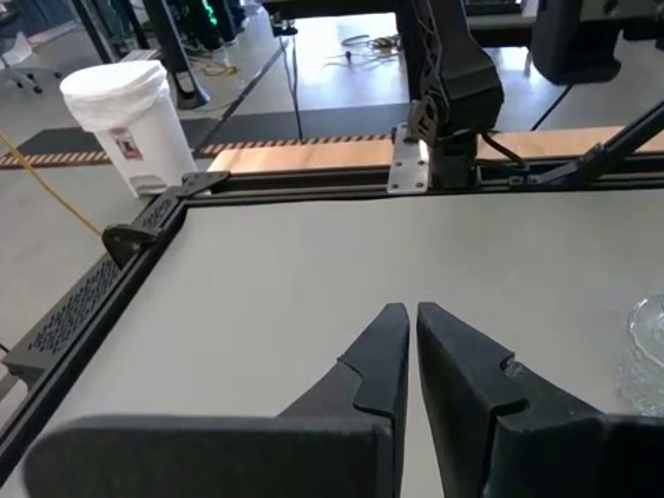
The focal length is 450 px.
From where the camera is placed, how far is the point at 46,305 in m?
1.898

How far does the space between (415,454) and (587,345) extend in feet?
0.557

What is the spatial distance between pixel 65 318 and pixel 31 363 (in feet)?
0.338

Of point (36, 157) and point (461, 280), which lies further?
point (36, 157)

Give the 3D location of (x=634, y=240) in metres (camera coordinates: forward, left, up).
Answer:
(0.425, -0.305, 0.009)

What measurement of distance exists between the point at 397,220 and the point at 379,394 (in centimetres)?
46.3

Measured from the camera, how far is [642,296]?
0.375 m

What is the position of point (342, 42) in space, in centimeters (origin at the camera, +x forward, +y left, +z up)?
(356.4, -8.8, 163.9)

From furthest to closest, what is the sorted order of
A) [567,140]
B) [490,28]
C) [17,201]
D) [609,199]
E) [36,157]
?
[36,157] → [17,201] → [490,28] → [567,140] → [609,199]

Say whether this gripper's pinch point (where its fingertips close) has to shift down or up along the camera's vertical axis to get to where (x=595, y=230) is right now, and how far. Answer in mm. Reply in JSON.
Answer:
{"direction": "up", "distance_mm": 40}

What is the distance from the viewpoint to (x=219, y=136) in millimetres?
2802

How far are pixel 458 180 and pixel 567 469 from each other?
0.512 metres

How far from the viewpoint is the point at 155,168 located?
88.09 inches

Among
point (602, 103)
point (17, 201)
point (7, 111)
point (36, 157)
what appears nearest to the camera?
point (602, 103)

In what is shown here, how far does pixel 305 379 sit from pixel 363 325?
0.072 metres

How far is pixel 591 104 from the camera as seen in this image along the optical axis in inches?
92.24

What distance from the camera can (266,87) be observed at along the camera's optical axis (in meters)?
3.268

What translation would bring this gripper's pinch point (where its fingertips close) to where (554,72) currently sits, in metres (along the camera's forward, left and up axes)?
(0.086, -0.081, 0.100)

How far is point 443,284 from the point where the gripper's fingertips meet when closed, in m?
0.337

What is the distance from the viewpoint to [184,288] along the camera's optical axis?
0.506 meters

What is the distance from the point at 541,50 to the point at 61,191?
2.908 m

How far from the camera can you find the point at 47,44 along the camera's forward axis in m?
4.976

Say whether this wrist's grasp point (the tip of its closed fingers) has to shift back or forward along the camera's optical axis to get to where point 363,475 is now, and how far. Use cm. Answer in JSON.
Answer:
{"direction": "back", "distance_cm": 7.3}

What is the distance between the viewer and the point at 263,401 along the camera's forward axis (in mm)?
378

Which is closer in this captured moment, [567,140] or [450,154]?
[450,154]

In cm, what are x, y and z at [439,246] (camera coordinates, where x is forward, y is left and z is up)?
(47.3, -11.5, 0.2)

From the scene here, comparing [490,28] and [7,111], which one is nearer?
[490,28]
